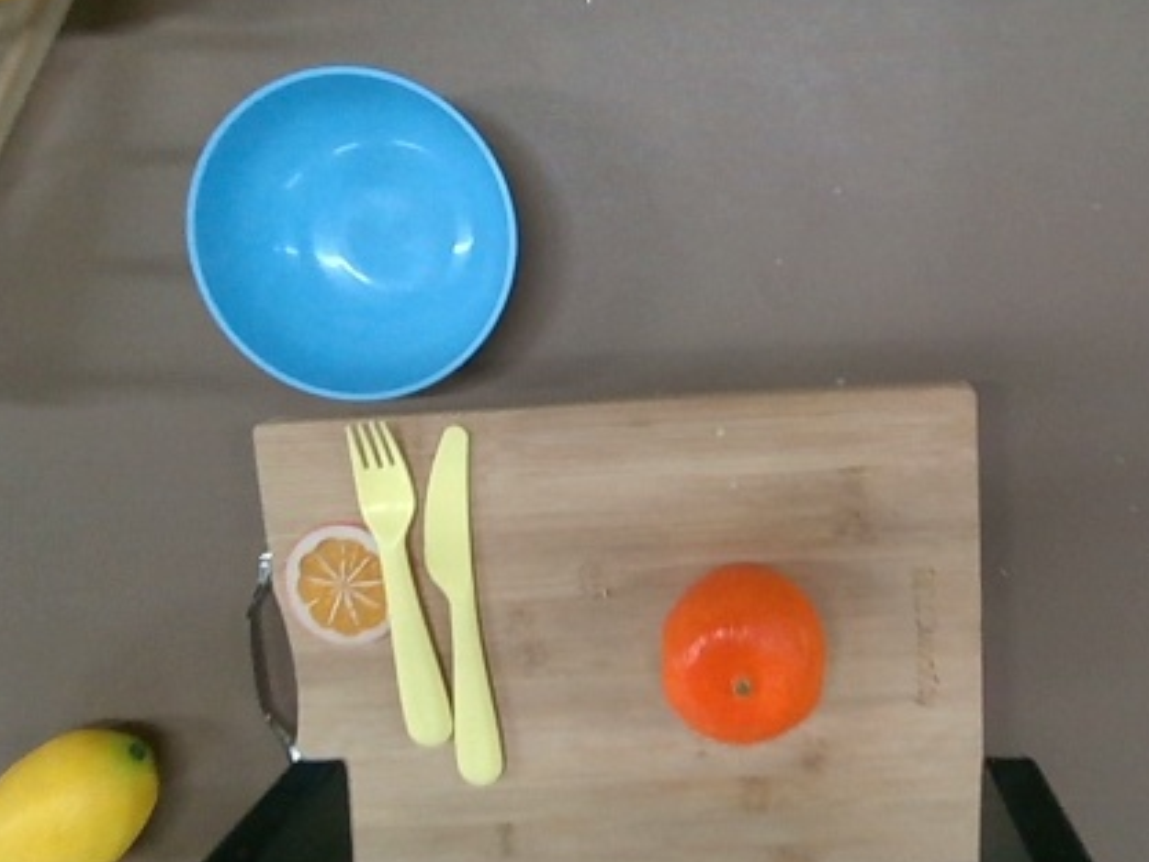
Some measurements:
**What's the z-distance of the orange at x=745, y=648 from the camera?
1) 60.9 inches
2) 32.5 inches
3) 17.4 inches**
3

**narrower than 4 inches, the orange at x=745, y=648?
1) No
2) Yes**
2

